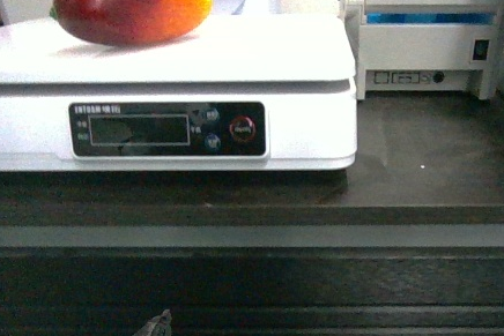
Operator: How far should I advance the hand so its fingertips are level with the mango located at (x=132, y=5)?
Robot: 29.2 centimetres ahead.
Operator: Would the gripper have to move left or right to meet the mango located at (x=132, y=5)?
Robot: Left, as far as I can tell.
